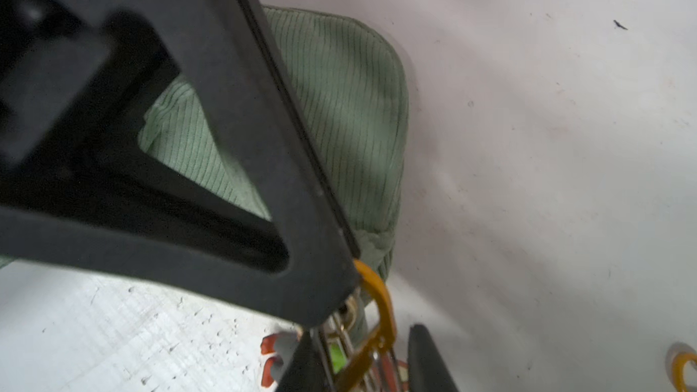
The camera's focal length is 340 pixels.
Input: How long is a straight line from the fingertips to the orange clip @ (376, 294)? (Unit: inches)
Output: 0.9
